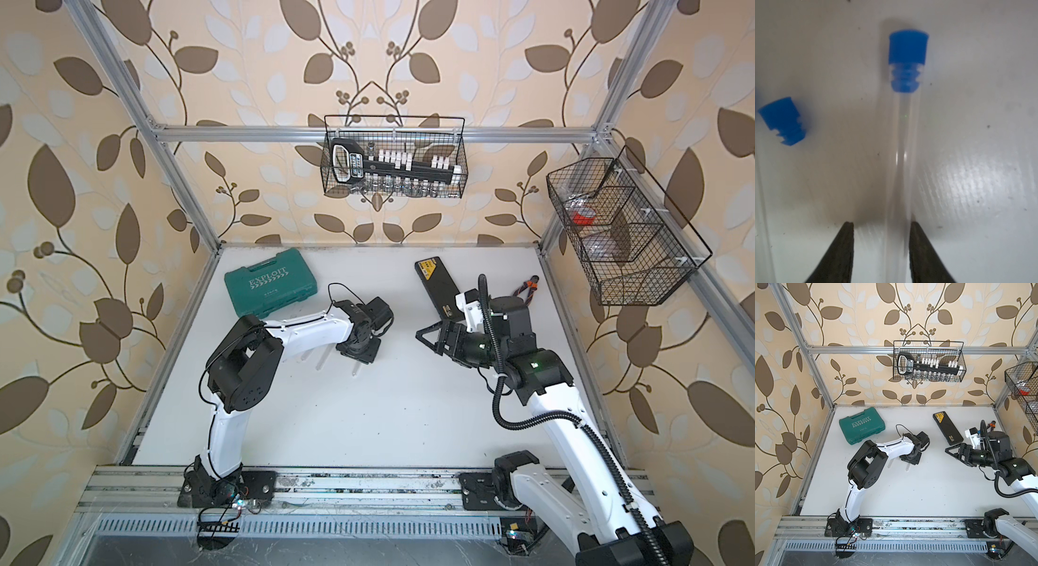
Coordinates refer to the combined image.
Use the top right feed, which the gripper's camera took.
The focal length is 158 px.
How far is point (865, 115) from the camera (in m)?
0.083
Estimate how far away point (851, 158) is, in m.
0.091
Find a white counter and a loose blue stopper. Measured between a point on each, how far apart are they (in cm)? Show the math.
White counter: pixel (1010, 73), depth ≈ 6.8 cm
Loose blue stopper: pixel (781, 120), depth ≈ 7.7 cm
Difference in the image plane ≈ 10.6 cm
Depth difference = 7.7 − 6.8 = 0.9 cm
Distance = √(difference in the image plane² + depth difference²) = √(10.6² + 0.9²) = 10.6 cm
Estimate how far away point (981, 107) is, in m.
0.074
